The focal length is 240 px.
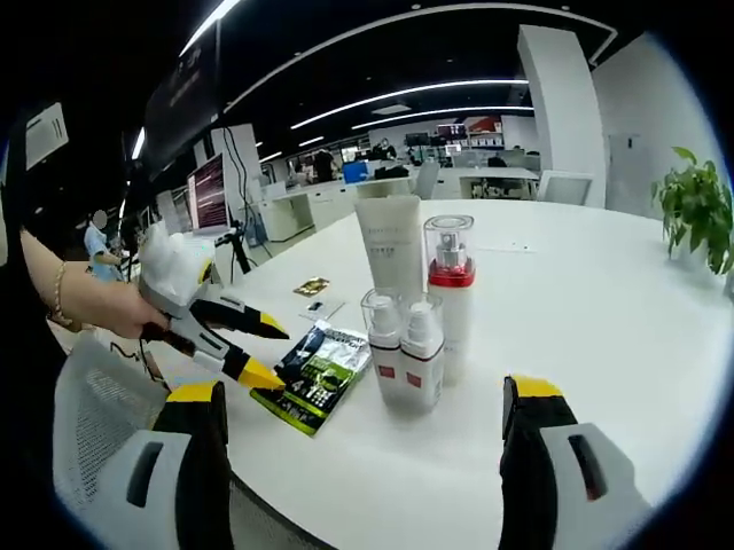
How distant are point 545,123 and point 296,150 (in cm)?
540.3

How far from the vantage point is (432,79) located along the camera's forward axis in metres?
3.372

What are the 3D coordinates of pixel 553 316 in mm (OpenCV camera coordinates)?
(274, 59, 268)

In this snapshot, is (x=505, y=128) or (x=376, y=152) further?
(x=505, y=128)

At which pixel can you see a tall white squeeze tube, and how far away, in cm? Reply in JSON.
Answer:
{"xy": [390, 246], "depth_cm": 20.6}

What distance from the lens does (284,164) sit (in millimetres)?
5426

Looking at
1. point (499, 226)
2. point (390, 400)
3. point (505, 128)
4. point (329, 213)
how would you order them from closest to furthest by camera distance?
point (390, 400) < point (499, 226) < point (329, 213) < point (505, 128)

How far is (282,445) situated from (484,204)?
1008 mm

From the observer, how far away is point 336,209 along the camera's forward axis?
2910mm

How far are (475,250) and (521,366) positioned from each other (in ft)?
1.128

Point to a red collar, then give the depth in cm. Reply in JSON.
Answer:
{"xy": [451, 274], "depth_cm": 18.0}

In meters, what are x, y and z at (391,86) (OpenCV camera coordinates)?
(0.559, -3.745, 3.687)

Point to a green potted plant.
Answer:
(695, 206)

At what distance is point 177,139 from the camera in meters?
0.491

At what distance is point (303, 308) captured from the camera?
0.435 metres

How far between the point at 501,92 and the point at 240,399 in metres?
6.363

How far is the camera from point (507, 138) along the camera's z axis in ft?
14.599

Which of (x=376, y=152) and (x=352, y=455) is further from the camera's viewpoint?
(x=376, y=152)

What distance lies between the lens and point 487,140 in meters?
4.701

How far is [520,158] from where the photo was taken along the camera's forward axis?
112.75 inches
